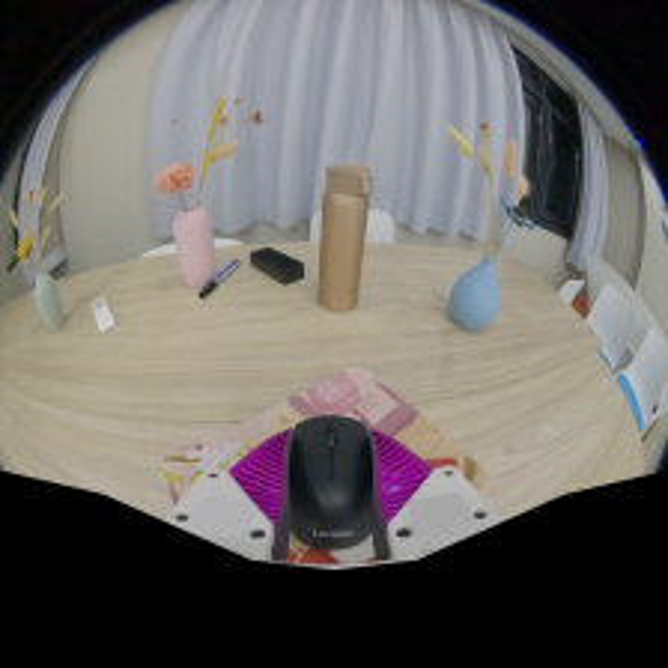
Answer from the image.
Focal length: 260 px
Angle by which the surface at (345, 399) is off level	1°
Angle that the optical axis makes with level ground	39°
